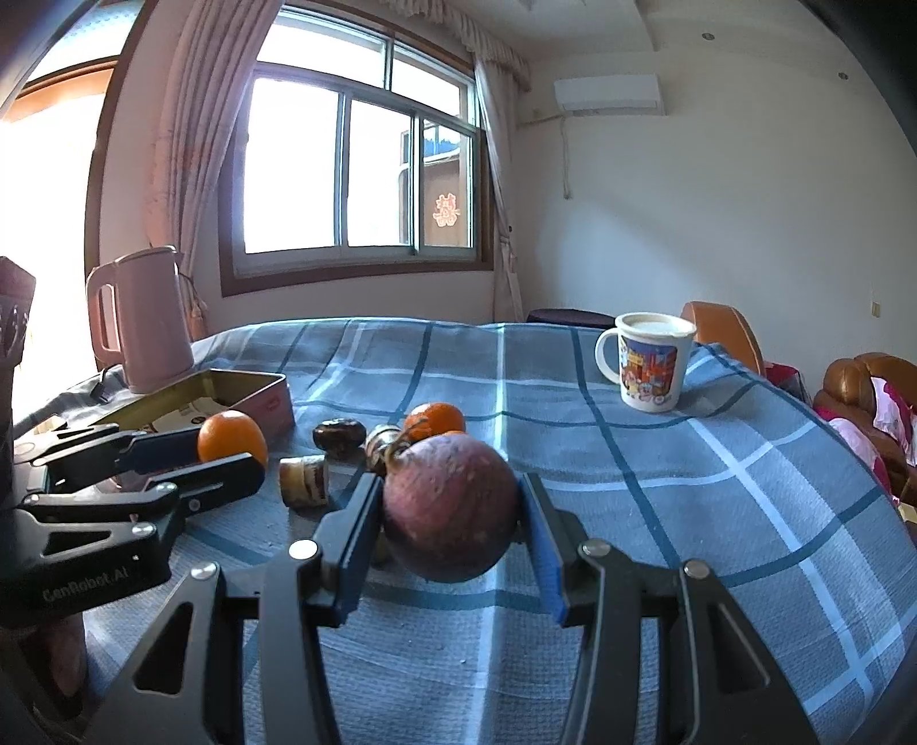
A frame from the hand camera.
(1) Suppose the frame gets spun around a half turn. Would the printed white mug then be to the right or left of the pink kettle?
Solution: left
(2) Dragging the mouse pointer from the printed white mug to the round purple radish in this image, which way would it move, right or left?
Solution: left
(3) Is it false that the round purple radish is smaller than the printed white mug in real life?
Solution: no
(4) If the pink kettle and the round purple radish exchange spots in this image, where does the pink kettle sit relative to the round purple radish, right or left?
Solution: right
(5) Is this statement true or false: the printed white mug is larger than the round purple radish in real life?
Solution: true
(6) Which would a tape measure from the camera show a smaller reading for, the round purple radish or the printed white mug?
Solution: the round purple radish
